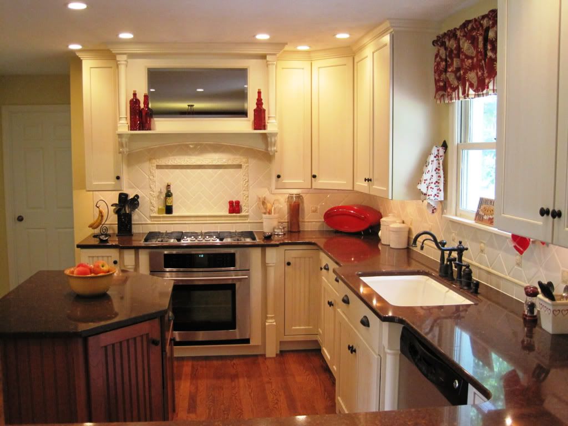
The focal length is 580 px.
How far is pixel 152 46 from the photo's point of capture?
4.39m

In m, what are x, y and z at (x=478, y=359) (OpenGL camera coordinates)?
(0.65, -0.49, -1.95)

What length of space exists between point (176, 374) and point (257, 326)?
0.72m

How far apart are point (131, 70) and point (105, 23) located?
78 centimetres

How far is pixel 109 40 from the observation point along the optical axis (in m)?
4.22

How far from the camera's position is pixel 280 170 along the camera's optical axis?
471cm

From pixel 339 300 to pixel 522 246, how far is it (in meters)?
1.20

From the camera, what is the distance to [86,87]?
15.0ft

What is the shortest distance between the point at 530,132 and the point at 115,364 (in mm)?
1921

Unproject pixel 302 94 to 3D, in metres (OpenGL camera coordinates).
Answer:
(0.15, 0.95, -4.66)

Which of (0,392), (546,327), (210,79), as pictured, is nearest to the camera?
(546,327)

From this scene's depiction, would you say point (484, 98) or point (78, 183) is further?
point (78, 183)

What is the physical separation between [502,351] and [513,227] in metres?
0.47

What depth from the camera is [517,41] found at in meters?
2.15

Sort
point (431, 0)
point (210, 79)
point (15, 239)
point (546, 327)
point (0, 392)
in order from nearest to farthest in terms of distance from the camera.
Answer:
point (546, 327) < point (431, 0) < point (0, 392) < point (210, 79) < point (15, 239)

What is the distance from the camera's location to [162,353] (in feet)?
9.07

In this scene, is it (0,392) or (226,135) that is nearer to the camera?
(0,392)

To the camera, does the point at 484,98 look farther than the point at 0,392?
No

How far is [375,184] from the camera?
13.2 feet

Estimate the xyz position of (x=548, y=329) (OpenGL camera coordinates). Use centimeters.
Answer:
(102, -45, -225)

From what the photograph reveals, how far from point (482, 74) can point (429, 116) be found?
0.75 metres

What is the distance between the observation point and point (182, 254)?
173 inches

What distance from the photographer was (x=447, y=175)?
3.57m
